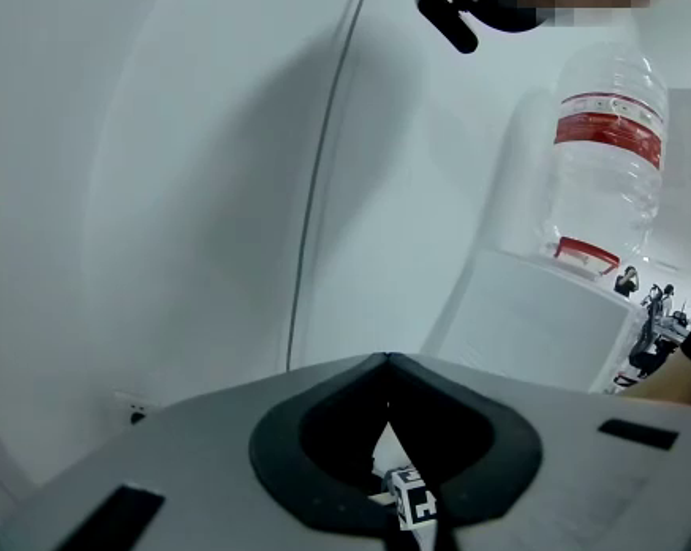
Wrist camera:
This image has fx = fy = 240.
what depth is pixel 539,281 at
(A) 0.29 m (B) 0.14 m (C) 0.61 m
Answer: A
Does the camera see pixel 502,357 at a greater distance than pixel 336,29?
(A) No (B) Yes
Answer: B
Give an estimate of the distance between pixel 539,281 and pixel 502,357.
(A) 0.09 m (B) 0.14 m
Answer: B
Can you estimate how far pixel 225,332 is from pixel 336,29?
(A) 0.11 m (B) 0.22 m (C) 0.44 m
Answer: C
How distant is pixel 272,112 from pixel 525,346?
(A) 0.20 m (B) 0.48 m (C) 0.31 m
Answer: B
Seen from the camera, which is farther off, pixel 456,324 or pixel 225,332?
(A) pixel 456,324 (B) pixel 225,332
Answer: A
